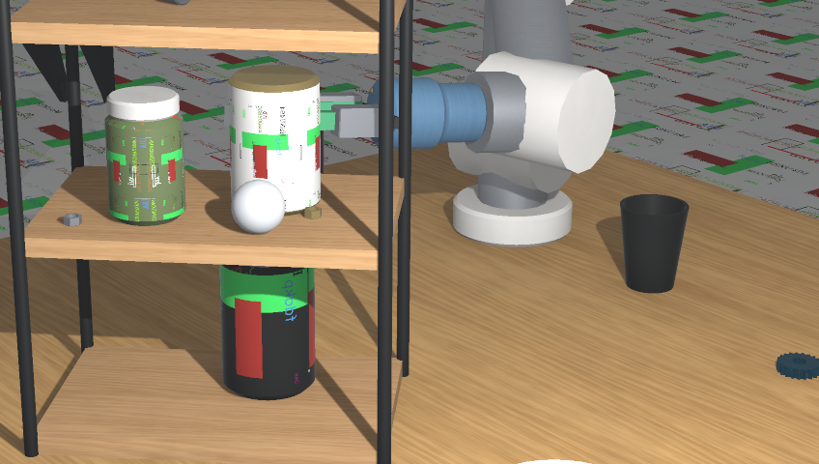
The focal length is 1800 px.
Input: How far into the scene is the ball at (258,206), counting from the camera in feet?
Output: approx. 4.6 feet
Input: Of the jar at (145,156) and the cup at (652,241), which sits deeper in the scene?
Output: the cup
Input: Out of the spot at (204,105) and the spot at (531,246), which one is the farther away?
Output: the spot at (204,105)
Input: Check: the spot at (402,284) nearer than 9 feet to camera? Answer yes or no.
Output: yes
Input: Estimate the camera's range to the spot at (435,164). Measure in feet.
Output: approx. 7.3 feet
